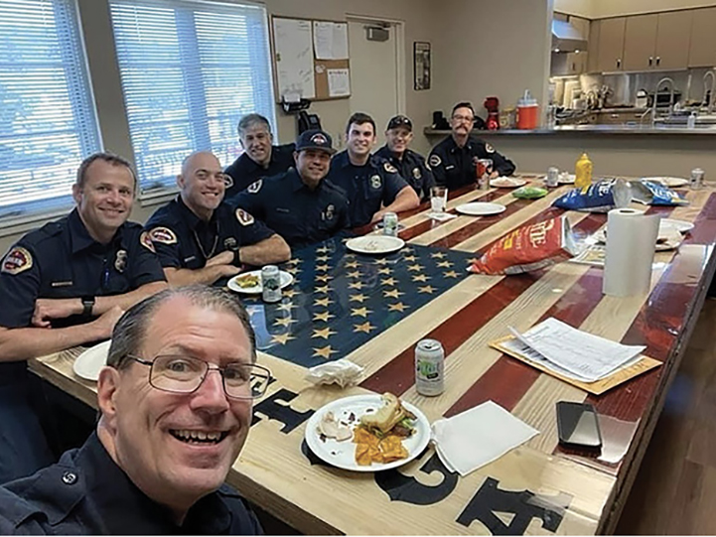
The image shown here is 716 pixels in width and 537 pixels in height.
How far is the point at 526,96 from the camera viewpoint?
5.34m

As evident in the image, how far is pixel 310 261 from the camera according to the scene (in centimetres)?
223

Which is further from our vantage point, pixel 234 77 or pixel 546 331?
pixel 234 77

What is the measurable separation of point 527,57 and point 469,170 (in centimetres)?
214

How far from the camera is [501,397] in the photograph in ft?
3.98

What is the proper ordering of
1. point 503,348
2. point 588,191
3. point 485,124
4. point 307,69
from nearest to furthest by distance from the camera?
1. point 503,348
2. point 588,191
3. point 307,69
4. point 485,124

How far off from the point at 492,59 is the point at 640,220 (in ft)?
14.8

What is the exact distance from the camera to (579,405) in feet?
3.82

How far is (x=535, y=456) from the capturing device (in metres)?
1.02

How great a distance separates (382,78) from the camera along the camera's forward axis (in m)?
5.34

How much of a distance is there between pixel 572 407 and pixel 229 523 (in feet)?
2.38

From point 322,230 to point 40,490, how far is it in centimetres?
215

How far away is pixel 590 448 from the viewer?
3.40 feet

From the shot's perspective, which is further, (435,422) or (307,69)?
(307,69)

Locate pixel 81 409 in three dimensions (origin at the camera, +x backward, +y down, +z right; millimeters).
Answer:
(-1385, 360, -705)

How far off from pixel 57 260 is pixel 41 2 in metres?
1.91

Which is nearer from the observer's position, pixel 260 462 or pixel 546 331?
pixel 260 462

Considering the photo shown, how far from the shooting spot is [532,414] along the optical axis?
1.16 meters

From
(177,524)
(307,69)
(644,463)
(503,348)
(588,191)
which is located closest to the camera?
(177,524)

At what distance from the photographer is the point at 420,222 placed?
2.75 metres

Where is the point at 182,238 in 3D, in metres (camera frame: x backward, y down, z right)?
(-2.20, -0.12, -0.71)

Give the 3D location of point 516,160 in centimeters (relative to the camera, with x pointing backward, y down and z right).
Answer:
(-525, -104, 152)

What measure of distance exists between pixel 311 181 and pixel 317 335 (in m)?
1.37
